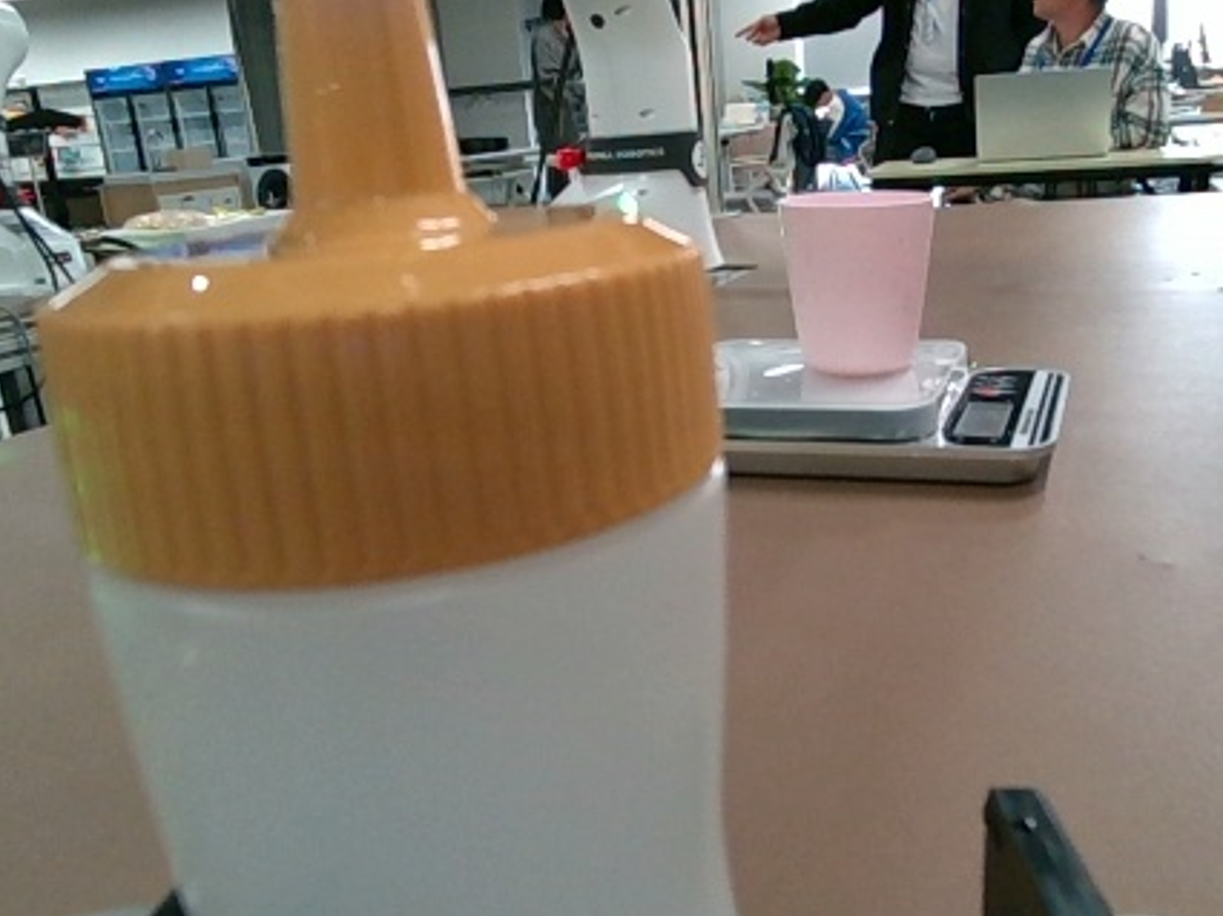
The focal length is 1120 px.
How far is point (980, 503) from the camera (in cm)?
47.1
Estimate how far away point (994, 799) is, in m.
0.143
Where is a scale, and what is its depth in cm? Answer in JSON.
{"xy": [943, 420], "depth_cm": 52.0}
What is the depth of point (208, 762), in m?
0.087
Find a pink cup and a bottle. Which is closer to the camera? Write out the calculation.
Pink cup: at (859, 248), depth ≈ 51.3 cm
Bottle: at (394, 469), depth ≈ 8.0 cm
Depths: 8.0 < 51.3
Closer: bottle
